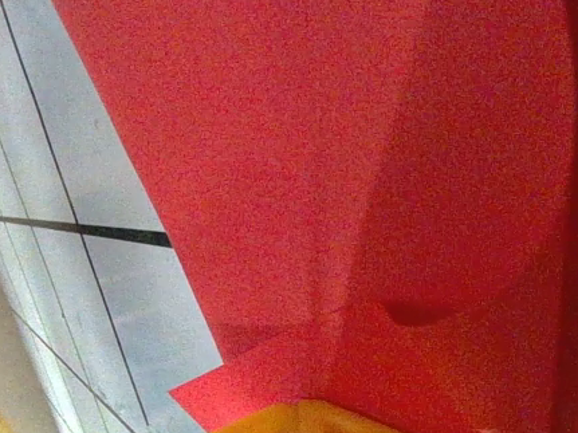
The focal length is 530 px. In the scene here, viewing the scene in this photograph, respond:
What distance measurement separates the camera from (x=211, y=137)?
9.0cm

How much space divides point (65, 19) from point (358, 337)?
0.354 feet

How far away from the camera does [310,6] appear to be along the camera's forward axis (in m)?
0.063

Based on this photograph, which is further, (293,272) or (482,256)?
(293,272)

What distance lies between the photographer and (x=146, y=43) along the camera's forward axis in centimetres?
9.8

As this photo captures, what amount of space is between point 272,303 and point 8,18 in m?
0.150

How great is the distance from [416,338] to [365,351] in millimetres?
11

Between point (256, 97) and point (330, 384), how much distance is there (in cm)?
4.6

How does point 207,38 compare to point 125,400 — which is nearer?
point 207,38

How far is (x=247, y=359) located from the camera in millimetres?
102

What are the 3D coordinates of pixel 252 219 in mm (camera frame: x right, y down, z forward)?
(-6, 1, 88)

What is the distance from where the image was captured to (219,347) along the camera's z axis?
0.377 feet

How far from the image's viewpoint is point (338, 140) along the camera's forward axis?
0.066 m

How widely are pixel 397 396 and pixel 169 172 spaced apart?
63 mm

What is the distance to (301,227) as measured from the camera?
7.8 centimetres

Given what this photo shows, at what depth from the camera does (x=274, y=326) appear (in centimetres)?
9.3

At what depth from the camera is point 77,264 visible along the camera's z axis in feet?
0.711

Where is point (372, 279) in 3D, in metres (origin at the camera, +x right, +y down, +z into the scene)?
(0.011, 0.008, 0.069)

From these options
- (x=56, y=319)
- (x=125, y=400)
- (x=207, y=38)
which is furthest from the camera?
(x=56, y=319)

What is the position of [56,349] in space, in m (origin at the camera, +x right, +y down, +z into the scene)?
(-0.157, 0.090, 0.354)

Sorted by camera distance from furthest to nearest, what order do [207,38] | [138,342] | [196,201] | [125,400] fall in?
[125,400] → [138,342] → [196,201] → [207,38]
